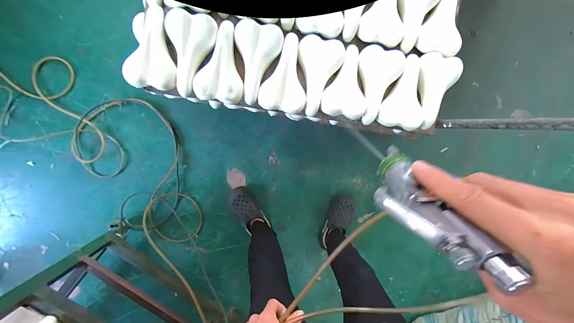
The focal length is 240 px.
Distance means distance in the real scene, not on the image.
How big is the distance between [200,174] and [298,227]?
546 millimetres

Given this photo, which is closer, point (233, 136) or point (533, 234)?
point (533, 234)

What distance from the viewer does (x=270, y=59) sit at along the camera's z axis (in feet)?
2.674

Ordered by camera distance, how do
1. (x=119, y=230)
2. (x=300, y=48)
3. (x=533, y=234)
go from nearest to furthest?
(x=533, y=234), (x=300, y=48), (x=119, y=230)

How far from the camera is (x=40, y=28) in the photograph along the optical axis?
1.053 metres

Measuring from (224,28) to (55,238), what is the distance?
3.941ft

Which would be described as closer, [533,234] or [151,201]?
[533,234]

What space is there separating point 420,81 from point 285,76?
0.502 metres

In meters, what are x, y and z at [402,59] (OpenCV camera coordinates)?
(0.417, -0.370, 0.875)

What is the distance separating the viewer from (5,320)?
0.607 metres

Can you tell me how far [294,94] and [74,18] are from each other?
1075mm

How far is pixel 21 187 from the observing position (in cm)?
109.6

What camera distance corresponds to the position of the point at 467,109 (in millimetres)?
1308

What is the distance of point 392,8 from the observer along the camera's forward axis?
0.875 m

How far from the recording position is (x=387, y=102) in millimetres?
881

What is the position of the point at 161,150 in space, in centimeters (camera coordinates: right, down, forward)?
(-58.2, -5.2, 112.3)

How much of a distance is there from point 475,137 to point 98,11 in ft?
6.125

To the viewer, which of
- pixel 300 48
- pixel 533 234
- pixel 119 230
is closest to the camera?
pixel 533 234

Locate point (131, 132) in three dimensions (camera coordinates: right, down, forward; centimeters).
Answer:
(-71.1, -13.2, 110.3)

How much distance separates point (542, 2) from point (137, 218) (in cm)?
242.5

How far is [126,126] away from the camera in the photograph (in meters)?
1.091

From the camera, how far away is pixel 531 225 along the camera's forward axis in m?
0.136
